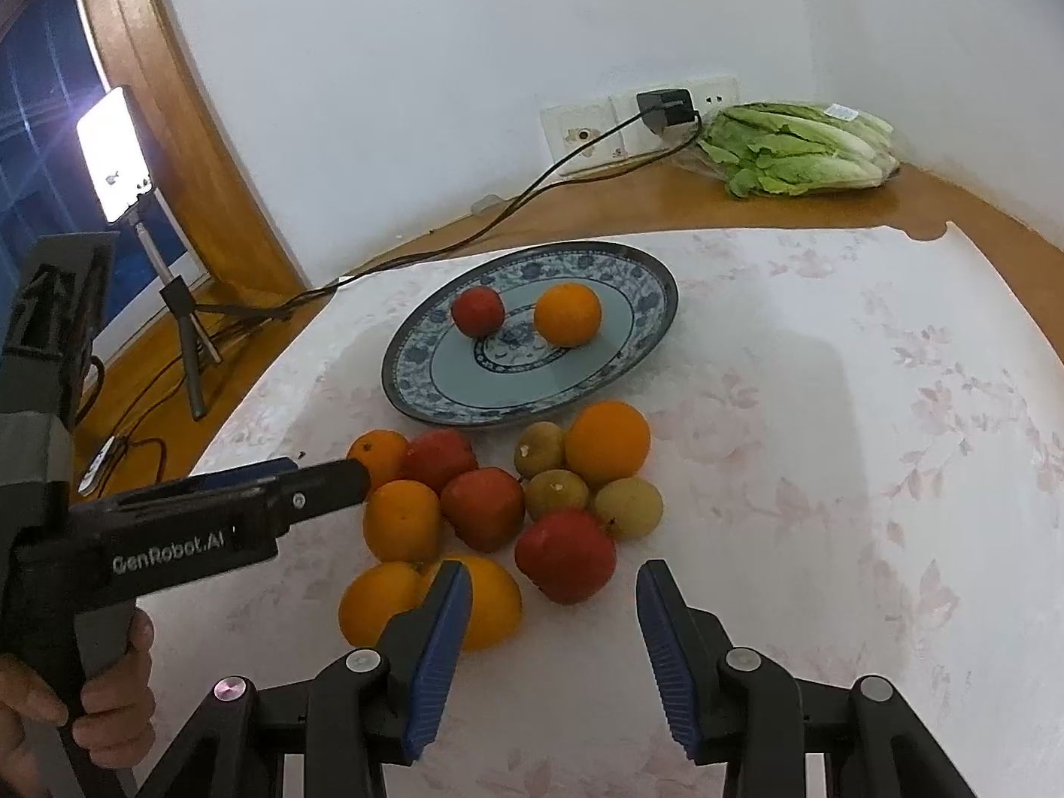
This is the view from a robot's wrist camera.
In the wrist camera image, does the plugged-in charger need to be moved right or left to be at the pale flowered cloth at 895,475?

right

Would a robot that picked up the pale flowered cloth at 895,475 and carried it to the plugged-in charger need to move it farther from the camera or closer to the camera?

farther

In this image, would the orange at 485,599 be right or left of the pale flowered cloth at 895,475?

left

